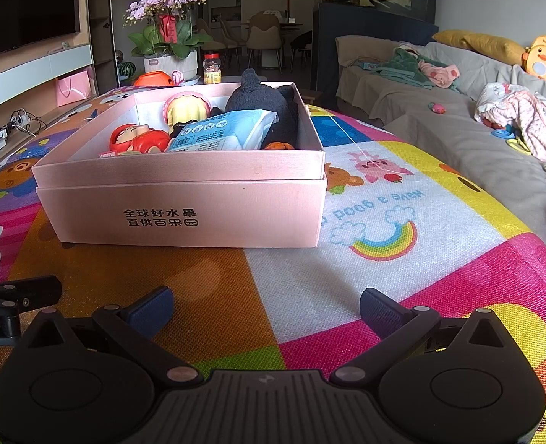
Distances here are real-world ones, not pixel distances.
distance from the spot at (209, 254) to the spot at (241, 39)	433 centimetres
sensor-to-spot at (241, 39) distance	354 centimetres
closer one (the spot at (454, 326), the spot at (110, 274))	The spot at (454, 326)
